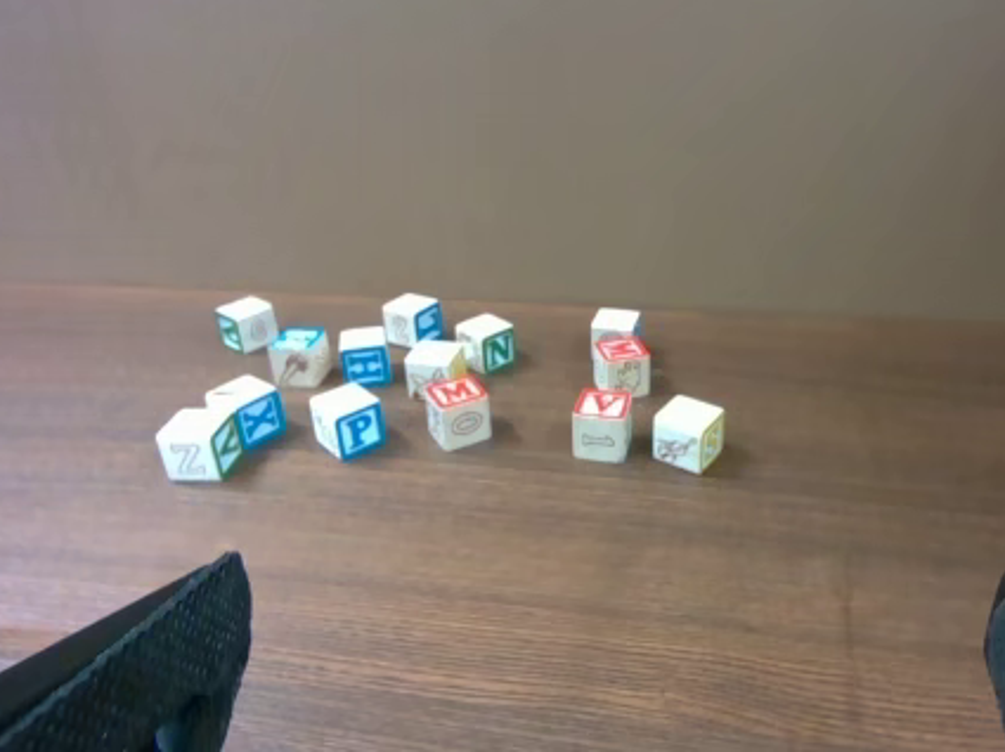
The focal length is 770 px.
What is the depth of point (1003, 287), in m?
0.596
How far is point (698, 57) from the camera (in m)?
0.546
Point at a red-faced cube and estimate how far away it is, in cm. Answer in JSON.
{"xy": [455, 398], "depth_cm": 44.6}
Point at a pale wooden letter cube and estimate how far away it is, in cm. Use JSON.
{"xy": [604, 407], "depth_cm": 43.7}
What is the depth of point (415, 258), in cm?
64.5
